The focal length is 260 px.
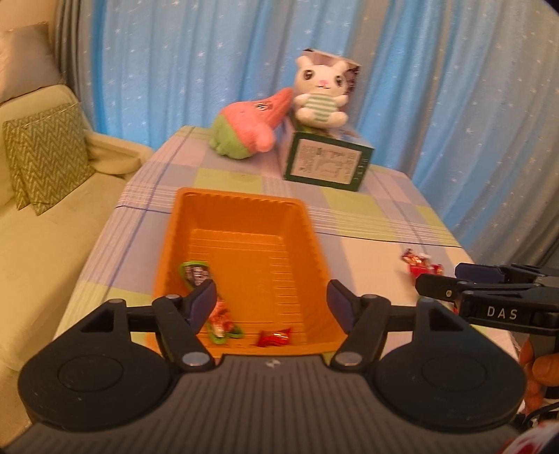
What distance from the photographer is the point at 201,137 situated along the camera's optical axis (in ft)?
2.329

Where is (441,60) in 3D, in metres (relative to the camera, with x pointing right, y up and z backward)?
(0.536, 0.511, -0.585)

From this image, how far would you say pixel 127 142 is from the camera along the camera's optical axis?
3.258 feet

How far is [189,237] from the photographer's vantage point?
408 mm

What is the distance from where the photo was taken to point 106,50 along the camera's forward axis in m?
0.829

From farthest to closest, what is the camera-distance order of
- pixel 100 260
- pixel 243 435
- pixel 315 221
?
1. pixel 315 221
2. pixel 100 260
3. pixel 243 435

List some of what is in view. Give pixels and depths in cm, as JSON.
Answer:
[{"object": "pink plush", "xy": [253, 121], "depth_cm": 59.7}, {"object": "small red wrapper", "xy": [274, 338], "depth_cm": 29.3}, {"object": "white rabbit toy", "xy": [320, 96], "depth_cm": 53.7}, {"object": "green box", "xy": [327, 164], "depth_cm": 59.8}, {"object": "green-edged dark packet", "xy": [196, 274], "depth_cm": 32.2}, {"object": "red-and-white sweet", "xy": [220, 320], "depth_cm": 28.9}]

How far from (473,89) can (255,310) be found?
1013 millimetres

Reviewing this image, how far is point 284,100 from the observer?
2.083 feet

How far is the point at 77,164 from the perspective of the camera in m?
0.889

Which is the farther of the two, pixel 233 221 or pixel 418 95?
pixel 418 95

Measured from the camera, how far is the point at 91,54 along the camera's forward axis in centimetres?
83.0

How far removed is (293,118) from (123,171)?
830 mm

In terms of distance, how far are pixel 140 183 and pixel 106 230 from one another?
144mm

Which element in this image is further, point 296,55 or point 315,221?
point 296,55

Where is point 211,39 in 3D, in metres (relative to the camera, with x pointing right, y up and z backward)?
(-0.216, 0.644, -0.745)

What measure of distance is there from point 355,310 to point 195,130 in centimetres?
76.9

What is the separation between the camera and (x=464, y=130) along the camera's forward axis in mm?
745
